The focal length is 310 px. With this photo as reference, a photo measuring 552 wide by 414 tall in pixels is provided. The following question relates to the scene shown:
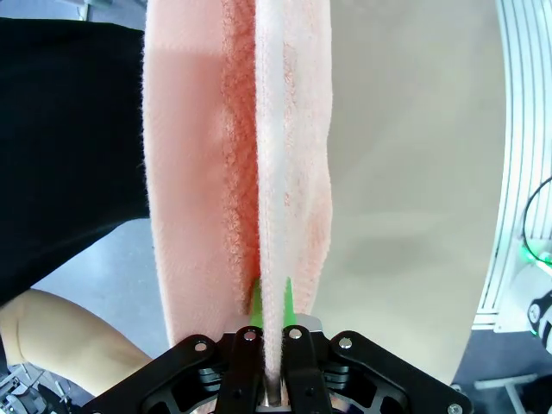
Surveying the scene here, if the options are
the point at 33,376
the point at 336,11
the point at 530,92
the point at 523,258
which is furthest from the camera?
the point at 33,376

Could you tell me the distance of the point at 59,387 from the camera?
2.417 m

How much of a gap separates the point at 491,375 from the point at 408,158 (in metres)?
1.853

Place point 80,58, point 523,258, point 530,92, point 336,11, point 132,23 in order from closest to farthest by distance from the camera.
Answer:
point 80,58 < point 336,11 < point 530,92 < point 523,258 < point 132,23

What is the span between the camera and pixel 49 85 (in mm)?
310

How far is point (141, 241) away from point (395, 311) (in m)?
1.551

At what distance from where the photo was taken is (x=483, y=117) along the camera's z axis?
1.278 ft

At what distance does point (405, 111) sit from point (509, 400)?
215.2 centimetres

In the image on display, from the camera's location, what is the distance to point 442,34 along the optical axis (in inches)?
14.67

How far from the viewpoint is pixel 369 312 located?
0.517 metres

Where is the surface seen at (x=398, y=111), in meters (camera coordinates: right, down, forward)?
(0.184, -0.150, 0.423)

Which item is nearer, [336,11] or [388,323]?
[336,11]

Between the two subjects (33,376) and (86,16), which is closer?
(86,16)

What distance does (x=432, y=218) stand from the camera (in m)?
0.450

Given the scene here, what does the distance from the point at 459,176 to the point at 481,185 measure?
0.043 meters

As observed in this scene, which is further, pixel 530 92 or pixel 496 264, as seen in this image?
pixel 496 264

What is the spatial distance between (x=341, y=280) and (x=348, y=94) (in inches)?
11.88

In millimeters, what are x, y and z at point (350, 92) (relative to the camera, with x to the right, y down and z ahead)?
(113, -179, 434)

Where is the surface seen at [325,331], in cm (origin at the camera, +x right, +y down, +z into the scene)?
(9.4, 22.0, 54.7)

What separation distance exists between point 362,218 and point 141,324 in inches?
74.79

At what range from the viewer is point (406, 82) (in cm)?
40.8

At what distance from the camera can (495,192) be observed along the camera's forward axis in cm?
41.1

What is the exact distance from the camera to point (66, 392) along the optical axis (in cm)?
240.7
